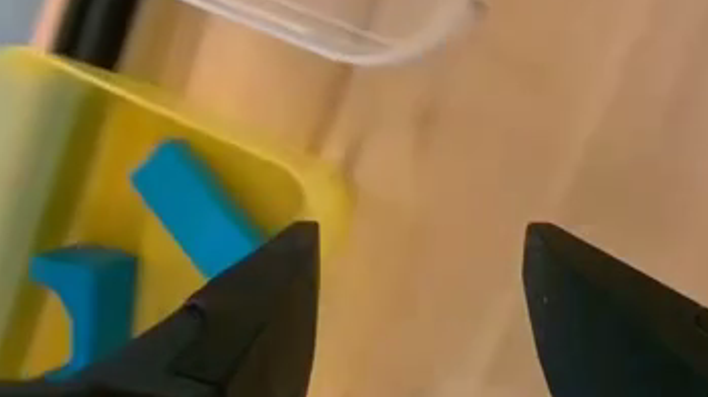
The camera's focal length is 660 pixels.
Question: Measure the gap from the fingertips to the yellow bin near 5,217. Give it in centimeters.
Answer: 20.1 cm

